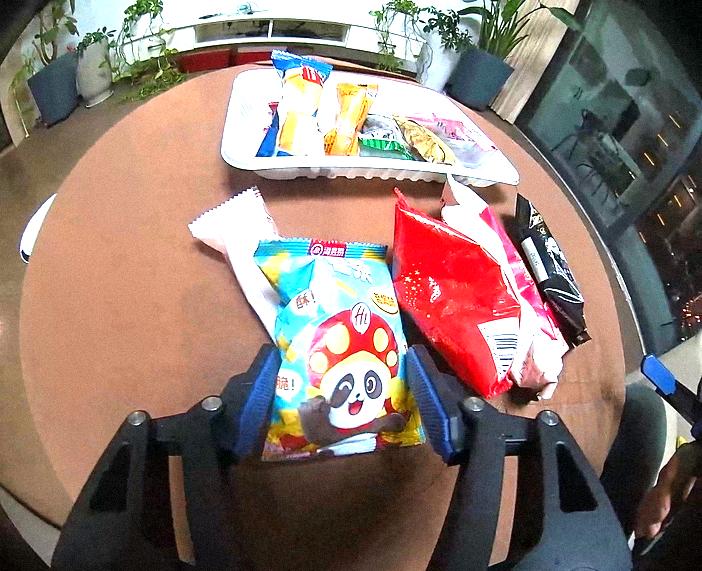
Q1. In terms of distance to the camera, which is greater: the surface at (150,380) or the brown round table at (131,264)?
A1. brown round table at (131,264)

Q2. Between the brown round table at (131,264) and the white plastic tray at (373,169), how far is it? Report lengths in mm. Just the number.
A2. 184

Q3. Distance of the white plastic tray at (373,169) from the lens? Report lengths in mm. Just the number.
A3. 193

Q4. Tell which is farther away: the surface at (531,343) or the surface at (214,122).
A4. surface at (214,122)

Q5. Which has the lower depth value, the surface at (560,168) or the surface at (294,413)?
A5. surface at (294,413)

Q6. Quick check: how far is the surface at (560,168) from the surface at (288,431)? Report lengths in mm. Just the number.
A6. 3046

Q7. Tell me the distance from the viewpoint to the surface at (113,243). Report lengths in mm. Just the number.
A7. 139

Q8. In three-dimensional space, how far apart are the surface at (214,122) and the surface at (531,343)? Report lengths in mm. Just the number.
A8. 346

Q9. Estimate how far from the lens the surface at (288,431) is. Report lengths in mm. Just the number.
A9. 102

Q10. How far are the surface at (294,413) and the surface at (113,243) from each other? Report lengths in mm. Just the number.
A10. 167

